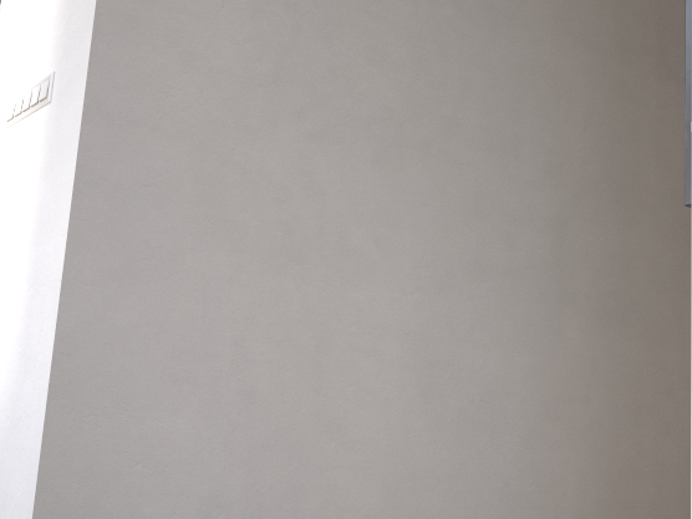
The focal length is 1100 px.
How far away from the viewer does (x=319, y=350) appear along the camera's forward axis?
2.85 meters

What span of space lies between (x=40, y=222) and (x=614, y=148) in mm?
1902

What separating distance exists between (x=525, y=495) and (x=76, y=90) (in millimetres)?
1697

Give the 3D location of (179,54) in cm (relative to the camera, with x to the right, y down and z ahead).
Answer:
(-41, -50, 272)

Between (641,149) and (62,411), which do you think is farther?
(641,149)

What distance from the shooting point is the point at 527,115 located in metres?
3.40

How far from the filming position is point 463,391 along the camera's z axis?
312 cm

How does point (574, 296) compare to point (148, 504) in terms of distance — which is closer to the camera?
point (148, 504)

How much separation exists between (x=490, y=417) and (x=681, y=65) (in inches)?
61.8

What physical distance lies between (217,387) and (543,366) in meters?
1.11

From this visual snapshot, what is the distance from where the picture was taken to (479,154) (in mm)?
3264

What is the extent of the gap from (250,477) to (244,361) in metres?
0.28

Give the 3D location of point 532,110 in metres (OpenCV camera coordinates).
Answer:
(0.58, -0.47, 3.42)

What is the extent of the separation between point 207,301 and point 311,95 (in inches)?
25.2

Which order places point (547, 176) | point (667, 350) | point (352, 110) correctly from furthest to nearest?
point (667, 350), point (547, 176), point (352, 110)

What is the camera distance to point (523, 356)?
10.7ft

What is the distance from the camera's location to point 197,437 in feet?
8.62

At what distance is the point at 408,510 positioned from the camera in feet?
9.72

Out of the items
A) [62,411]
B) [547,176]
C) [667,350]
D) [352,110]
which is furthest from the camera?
[667,350]

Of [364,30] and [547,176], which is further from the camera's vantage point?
[547,176]

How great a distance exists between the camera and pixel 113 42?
2617 mm

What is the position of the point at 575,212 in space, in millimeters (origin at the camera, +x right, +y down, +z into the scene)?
(732, -151, 3480)

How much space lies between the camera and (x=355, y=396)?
9.53ft
